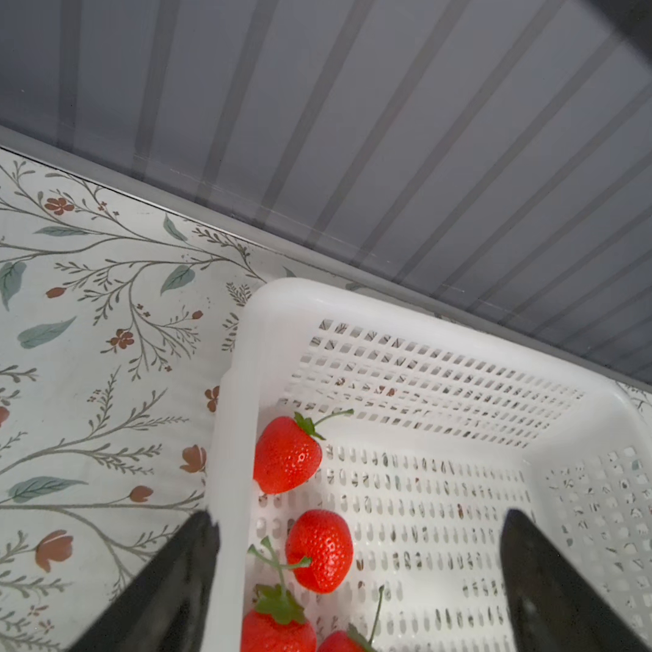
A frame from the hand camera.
Taken left-right from the claw, the white basket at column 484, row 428 is located 110 millimeters to the right.
To line up with the strawberry at column 289, row 454, the gripper must shift left.
The along-axis distance from the fingertips to the white basket works out to 203 millimeters.
